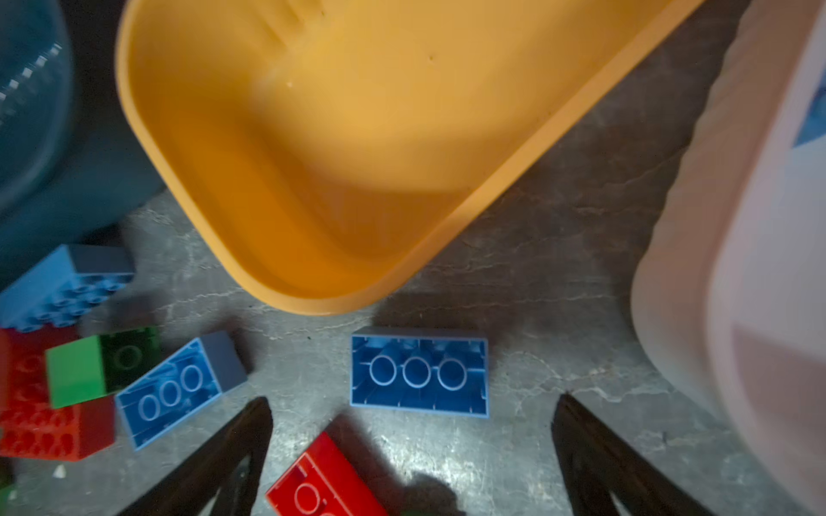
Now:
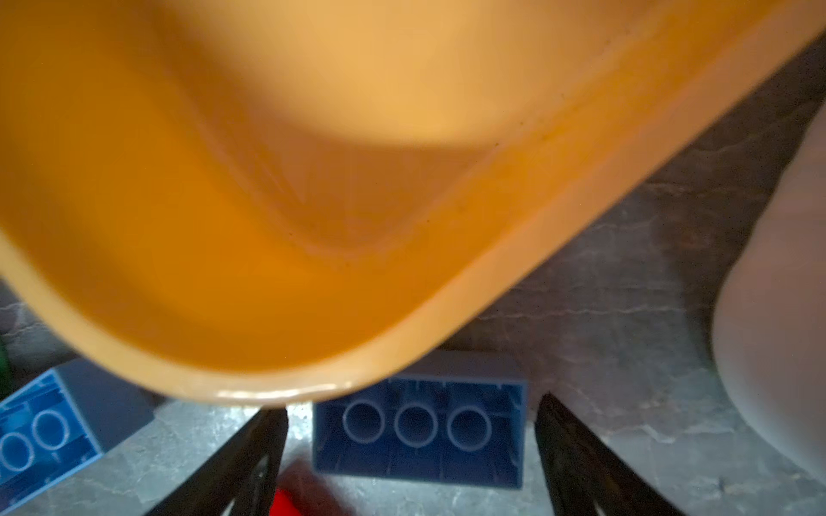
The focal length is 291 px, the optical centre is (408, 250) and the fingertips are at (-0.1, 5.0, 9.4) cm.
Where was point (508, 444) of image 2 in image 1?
[479, 385]
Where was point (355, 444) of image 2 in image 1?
[378, 386]
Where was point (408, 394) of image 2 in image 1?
[410, 351]
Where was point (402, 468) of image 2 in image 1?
[408, 404]
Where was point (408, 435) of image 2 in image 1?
[412, 379]
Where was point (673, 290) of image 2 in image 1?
[604, 282]
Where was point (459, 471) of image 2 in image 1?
[446, 405]
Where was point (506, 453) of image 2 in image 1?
[478, 391]
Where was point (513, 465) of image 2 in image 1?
[483, 399]
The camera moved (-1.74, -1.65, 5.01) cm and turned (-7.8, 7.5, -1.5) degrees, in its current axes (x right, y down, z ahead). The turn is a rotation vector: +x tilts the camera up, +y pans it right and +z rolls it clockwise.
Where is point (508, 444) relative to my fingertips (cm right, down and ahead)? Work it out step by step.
Match in image 1: (479, 385)
Lens distortion: small
Without the rotation = (479, 385) rotated by (7.8, -7.5, 1.5) degrees = (434, 338)
Shift in y = 338 - 444 = -106 px
Pixels from centre = 338 - 250 = 88 px
Depth = (focal length · move down - pixels from centre · move ahead) / shift = (291 · (-1.65) - 88 · 5.01) / (-106) = (-480.15 - 440.88) / (-106) = -921.03 / (-106) = 8.7 cm
Right of the camera ≈ 3.0 cm
Down from the camera ≈ 5.5 cm
Offset = (right, down, depth) - fingertips = (3.0, 5.5, 8.7) - (-0.1, 5.0, 9.4) = (3.1, 0.5, -0.7) cm
Is that point where the fingertips would close? maybe
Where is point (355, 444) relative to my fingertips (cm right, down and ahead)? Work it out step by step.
Match in image 1: (378, 386)
Lens distortion: small
Without the rotation = (378, 386) rotated by (7.8, -7.5, 1.5) degrees = (338, 341)
Shift in y = 341 - 444 = -103 px
Pixels from centre = 341 - 250 = 91 px
Depth = (focal length · move down - pixels from centre · move ahead) / shift = (291 · (-1.65) - 91 · 5.01) / (-103) = (-480.15 - 455.91) / (-103) = -936.06 / (-103) = 9.1 cm
Right of the camera ≈ -1.6 cm
Down from the camera ≈ 5.7 cm
Offset = (right, down, depth) - fingertips = (-1.6, 5.7, 9.1) - (-0.1, 5.0, 9.4) = (-1.5, 0.7, -0.3) cm
Is that point where the fingertips would close? yes
